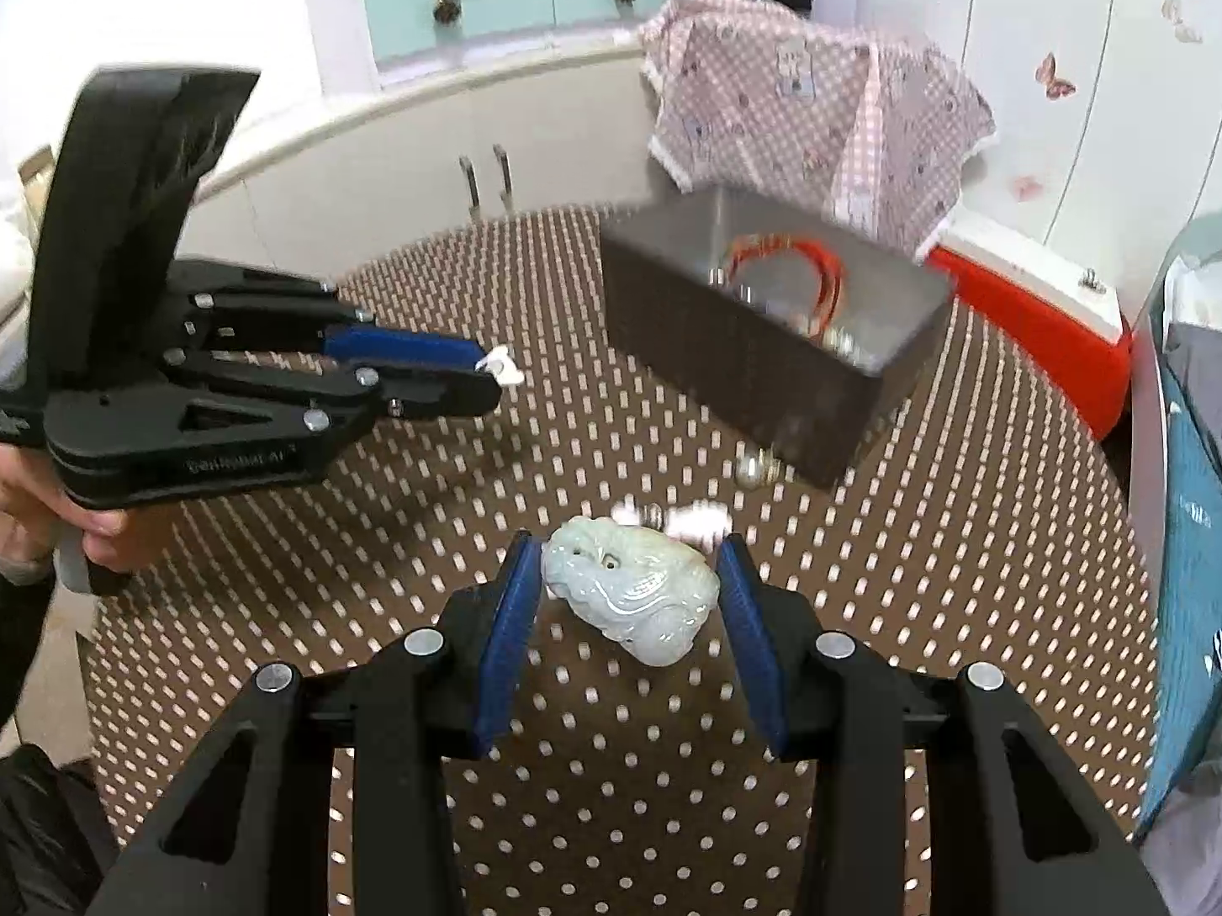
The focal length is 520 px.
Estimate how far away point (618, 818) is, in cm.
12.2
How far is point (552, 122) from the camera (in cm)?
82.8
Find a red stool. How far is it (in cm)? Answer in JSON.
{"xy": [1039, 315], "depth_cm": 94.0}
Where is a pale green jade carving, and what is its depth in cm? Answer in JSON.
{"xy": [632, 590], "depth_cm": 11.3}
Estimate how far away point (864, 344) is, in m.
0.251
